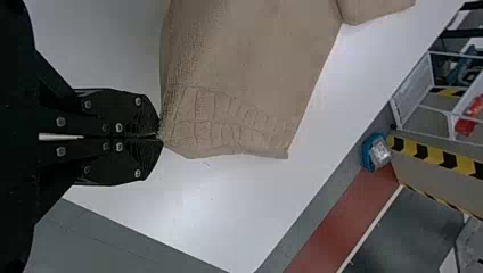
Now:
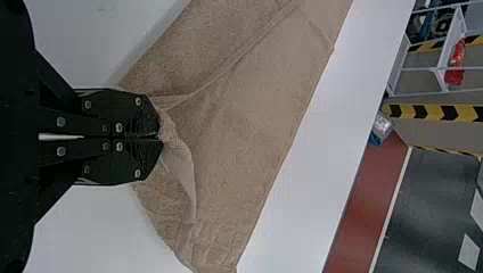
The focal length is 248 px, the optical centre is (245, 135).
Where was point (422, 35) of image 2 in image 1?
[447, 80]
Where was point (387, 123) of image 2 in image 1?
[387, 153]
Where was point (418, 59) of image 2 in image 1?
[437, 101]
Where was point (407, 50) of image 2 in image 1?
[428, 90]
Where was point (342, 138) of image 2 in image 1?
[335, 125]
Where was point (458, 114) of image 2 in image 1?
[457, 164]
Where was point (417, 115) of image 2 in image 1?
[417, 154]
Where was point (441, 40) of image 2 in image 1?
[464, 89]
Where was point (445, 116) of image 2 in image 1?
[444, 163]
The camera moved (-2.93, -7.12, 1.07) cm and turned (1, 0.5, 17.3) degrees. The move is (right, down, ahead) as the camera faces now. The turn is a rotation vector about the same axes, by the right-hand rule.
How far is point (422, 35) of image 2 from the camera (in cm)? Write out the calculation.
In image 1: (447, 80)
Lens distortion: small
Without the rotation = (447, 80) rotated by (-1, -0.5, -17.3) degrees = (418, 28)
Disparity in y = 28 - 35 = -7 px, too small to triangulate
Depth ≈ 223.7 cm
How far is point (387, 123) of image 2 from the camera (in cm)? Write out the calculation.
In image 1: (387, 153)
Lens distortion: small
Without the rotation = (387, 153) rotated by (-1, -0.5, -17.3) degrees = (384, 115)
Disparity in y = 115 - 123 = -8 px, too small to triangulate
Depth ≈ 203.4 cm
